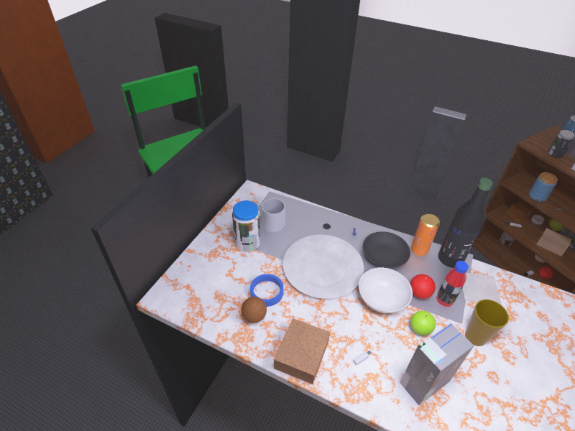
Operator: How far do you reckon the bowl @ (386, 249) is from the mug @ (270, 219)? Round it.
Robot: 0.4 m
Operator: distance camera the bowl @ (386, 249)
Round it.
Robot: 1.3 m
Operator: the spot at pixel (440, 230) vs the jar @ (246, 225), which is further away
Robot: The spot at pixel (440, 230)
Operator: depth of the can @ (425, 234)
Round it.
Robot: 1.2 m
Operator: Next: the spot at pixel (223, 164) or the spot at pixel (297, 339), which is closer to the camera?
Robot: The spot at pixel (297, 339)
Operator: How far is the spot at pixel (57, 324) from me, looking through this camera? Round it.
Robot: 2.1 m
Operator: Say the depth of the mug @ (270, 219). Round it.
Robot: 1.3 m
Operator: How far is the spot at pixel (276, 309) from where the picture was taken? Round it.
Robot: 1.1 m
